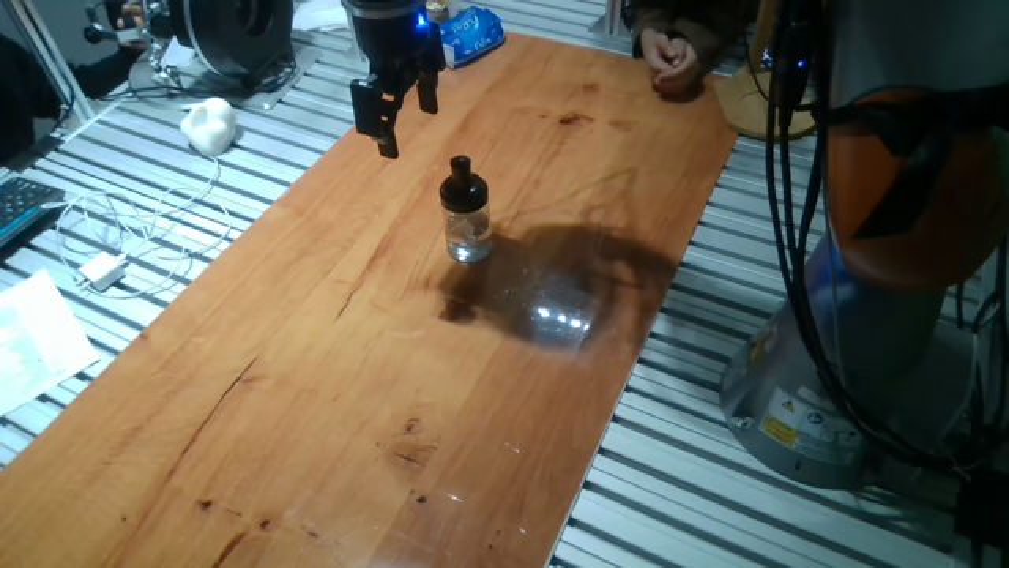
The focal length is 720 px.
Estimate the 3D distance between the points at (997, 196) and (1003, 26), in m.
0.10
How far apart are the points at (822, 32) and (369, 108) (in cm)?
42.6
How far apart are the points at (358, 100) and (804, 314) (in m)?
0.48
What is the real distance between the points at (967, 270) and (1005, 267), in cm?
3.8
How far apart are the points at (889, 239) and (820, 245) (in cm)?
6.0
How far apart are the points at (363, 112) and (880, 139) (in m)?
0.48
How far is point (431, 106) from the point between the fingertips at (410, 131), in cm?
4.3
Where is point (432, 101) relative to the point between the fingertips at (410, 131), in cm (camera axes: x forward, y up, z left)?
1.1, 3.7, -2.4
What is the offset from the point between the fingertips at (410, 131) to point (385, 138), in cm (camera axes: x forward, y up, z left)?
-5.7, -1.9, 2.0
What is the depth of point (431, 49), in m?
0.82
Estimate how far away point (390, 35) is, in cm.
70.8
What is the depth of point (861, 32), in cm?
47.0
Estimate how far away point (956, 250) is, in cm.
48.1
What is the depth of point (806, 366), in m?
0.68
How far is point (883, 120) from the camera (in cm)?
47.4
